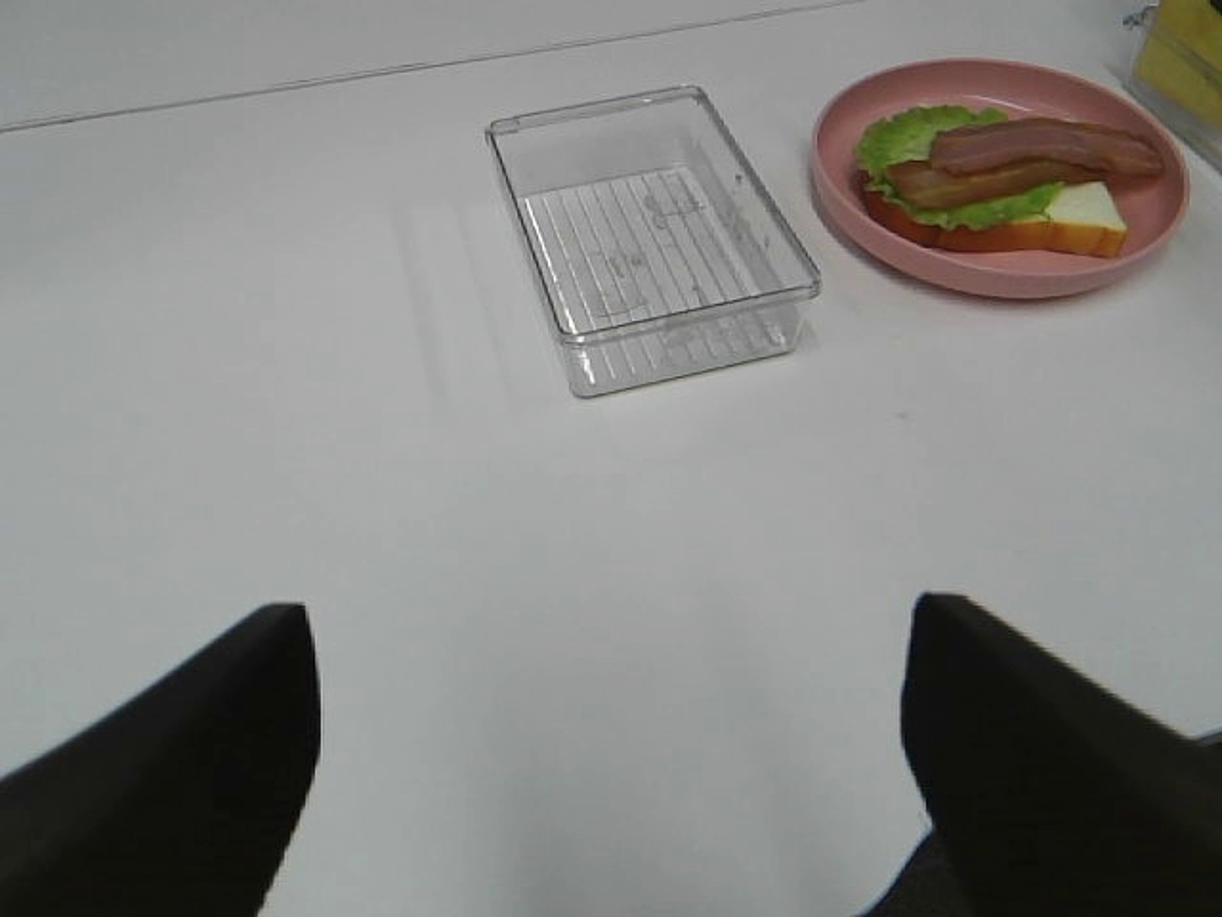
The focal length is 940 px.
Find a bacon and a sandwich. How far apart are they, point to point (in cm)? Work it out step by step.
Bacon: at (978, 148), depth ≈ 52.7 cm
Sandwich: at (961, 180), depth ≈ 52.7 cm
Difference across the image ≈ 2.0 cm
Depth difference = 52.7 − 52.7 = 0.0 cm
Distance = √(difference across the image² + depth difference²) = √(2.0² + 0.0²) = 2.0 cm
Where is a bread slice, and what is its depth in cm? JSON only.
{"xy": [1079, 224], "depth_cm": 51.6}
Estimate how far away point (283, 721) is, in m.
0.108
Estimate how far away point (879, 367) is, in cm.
48.4
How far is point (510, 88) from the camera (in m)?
0.661
